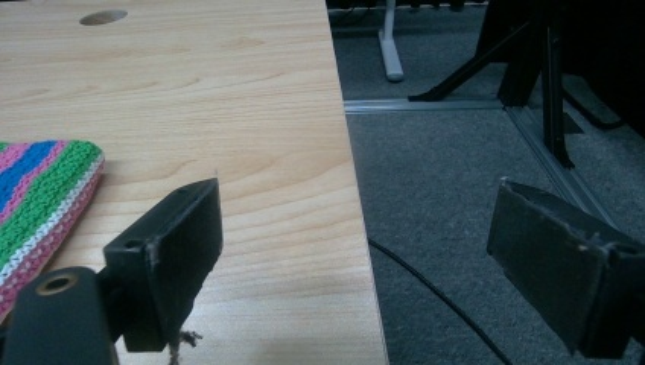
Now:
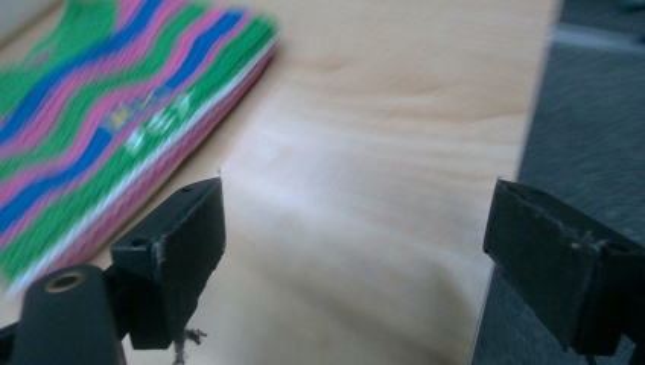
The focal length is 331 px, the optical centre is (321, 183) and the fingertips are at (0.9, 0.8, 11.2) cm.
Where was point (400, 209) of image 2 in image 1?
[279, 275]
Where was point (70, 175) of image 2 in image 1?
out of view
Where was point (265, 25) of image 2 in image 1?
[85, 147]
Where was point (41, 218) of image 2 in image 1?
out of view
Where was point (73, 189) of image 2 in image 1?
out of view
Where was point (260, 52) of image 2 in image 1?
[87, 174]
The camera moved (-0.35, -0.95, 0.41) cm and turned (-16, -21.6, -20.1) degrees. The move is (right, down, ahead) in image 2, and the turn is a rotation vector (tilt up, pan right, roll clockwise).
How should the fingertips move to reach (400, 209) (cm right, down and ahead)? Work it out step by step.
Same point in image 1: (279, 275)
Lens distortion: small
With the camera's turn undone = (279, 275) rotated by (16, 21.6, 20.1) degrees = (391, 184)
Parallax in y = 184 − 209 = -25 px
Pixels from centre = 184 − 183 = 1 px
Depth = (focal length × move down − pixels from centre × move ahead) ÷ parallax = (331 × (-0.95) − 1 × 0.41) ÷ (-25) = (-314.45 − 0.41) ÷ (-25) = -314.86 ÷ (-25) = 12.6 cm
Right of the camera = (x − centre x) × depth ÷ focal length = (400 − 321) × 12.6 ÷ 331 = 3.0 cm
Down from the camera = (y − centre y) × depth ÷ focal length = (209 − 183) × 12.6 ÷ 331 = 1.0 cm
Offset = (right, down, depth) − fingertips = (3.0, 1.0, 12.6) − (0.9, 0.8, 11.2) = (2.1, 0.2, 1.4) cm
Would the fingertips close on that exact spot? maybe
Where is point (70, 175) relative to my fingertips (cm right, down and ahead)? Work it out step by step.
Same point in image 1: out of view, so can't triangulate
Estimated depth ≈ 14.2 cm
Right of the camera = (x − centre x) × depth ÷ focal length = (70 − 321) × 14.2 ÷ 331 = -10.8 cm
Down from the camera = (y − centre y) × depth ÷ focal length = (175 − 183) × 14.2 ÷ 331 = -0.3 cm
Offset = (right, down, depth) − fingertips = (-10.8, -0.3, 14.2) − (0.9, 0.8, 11.2) = (-11.7, -1.1, 3.0) cm
Would the fingertips close on that exact spot? no
